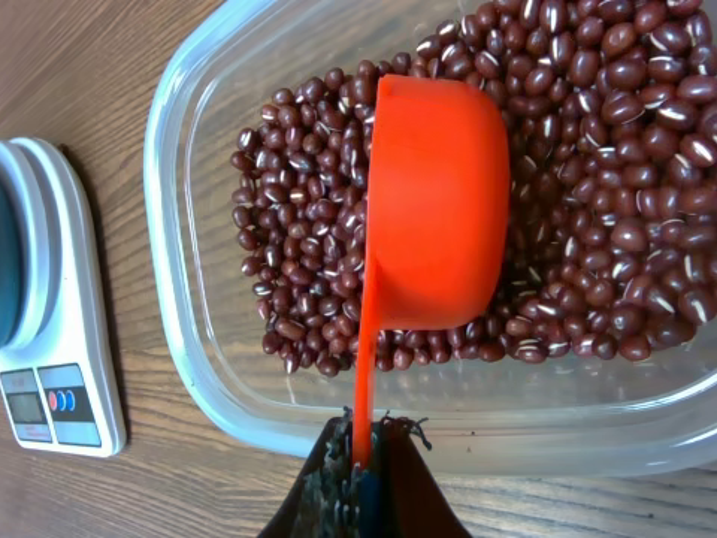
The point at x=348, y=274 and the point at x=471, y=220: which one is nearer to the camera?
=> the point at x=471, y=220
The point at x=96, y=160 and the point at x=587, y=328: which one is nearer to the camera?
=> the point at x=587, y=328
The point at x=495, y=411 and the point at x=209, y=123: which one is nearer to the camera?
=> the point at x=495, y=411
